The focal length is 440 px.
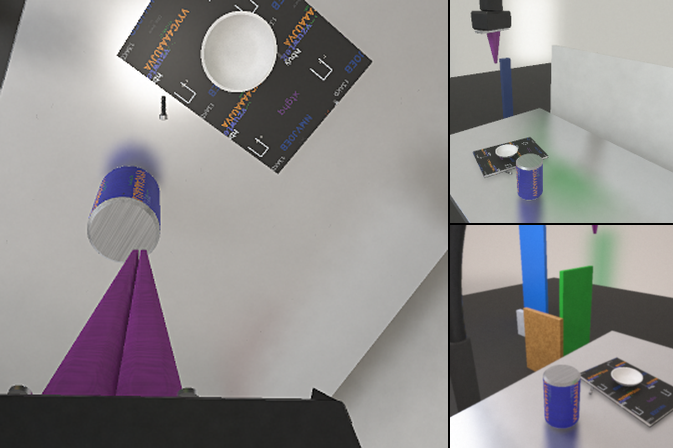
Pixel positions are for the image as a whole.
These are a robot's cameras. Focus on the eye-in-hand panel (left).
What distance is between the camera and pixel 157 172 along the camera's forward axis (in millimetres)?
528

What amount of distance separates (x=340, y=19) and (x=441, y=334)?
1.569 feet

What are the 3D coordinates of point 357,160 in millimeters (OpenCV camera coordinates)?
(159, -78, 557)

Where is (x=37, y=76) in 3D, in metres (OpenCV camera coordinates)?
(-0.203, -0.161, 0.463)

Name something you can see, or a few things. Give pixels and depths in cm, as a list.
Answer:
- can (125, 214): 42.8 cm
- book (266, 107): 50.5 cm
- bolt (163, 108): 49.1 cm
- bowl (238, 51): 47.1 cm

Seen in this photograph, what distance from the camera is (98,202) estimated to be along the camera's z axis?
1.420 feet

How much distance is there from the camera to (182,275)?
593 millimetres

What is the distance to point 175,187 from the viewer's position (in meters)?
0.539

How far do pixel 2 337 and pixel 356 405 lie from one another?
59.2 cm

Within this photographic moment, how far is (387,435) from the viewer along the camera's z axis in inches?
28.05

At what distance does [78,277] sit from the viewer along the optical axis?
22.60 inches

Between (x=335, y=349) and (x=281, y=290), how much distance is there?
13.9 cm

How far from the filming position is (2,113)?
474mm

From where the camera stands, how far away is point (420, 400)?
2.250ft
